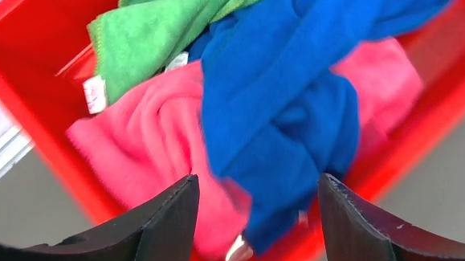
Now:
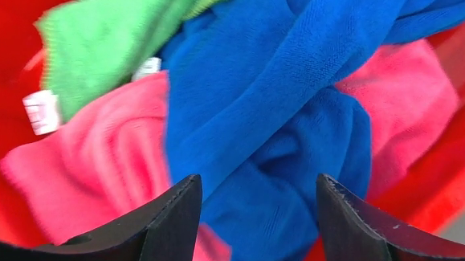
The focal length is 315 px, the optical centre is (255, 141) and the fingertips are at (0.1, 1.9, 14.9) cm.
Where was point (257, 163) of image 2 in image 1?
[276, 125]
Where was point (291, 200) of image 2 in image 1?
[301, 155]
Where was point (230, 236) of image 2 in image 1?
[252, 186]
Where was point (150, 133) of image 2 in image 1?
[188, 108]
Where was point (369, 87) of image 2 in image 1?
[356, 72]
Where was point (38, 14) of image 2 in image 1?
[92, 18]
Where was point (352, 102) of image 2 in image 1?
[344, 82]
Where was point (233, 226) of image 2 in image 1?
[254, 177]
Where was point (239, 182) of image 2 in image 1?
[261, 141]
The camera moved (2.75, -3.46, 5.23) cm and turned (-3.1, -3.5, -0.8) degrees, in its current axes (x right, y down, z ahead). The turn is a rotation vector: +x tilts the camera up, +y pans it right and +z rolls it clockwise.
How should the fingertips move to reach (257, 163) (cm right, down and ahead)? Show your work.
Match in image 1: (276, 125)
Lens distortion: small
Corrected for the turn = (276, 125) rotated by (3.1, 3.5, 0.8) degrees = (296, 108)
Disparity in y = 108 − 163 = -55 px
Pixels from centre = 108 − 141 = -33 px
Depth = (focal length × move down − pixels from centre × move ahead) ÷ disparity = (315 × (-3.46) − (-33) × 5.23) ÷ (-55) = (-1089.9 − (-172.59)) ÷ (-55) = -917.31 ÷ (-55) = 16.7 cm
Right of the camera = (x − centre x) × depth ÷ focal length = (257 − 255) × 16.7 ÷ 315 = 0.1 cm
Down from the camera = (y − centre y) × depth ÷ focal length = (163 − 141) × 16.7 ÷ 315 = 1.2 cm
From the fingertips = (right, down, depth) − fingertips = (0.1, 1.2, 16.7) − (0.1, 1.9, 14.9) = (0.0, -0.7, 1.8) cm
Between the fingers? no
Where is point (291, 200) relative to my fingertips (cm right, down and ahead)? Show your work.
Match in image 1: (301, 155)
Lens distortion: small
Corrected for the turn = (301, 155) rotated by (3.1, 3.5, 0.8) degrees = (321, 139)
Disparity in y = 139 − 200 = -61 px
Pixels from centre = 139 − 141 = -2 px
Depth = (focal length × move down − pixels from centre × move ahead) ÷ disparity = (315 × (-3.46) − (-2) × 5.23) ÷ (-61) = (-1089.9 − (-10.46)) ÷ (-61) = -1079.44 ÷ (-61) = 17.7 cm
Right of the camera = (x − centre x) × depth ÷ focal length = (291 − 255) × 17.7 ÷ 315 = 2.0 cm
Down from the camera = (y − centre y) × depth ÷ focal length = (200 − 141) × 17.7 ÷ 315 = 3.3 cm
From the fingertips = (right, down, depth) − fingertips = (2.0, 3.3, 17.7) − (0.1, 1.9, 14.9) = (1.9, 1.4, 2.8) cm
Between the fingers? no
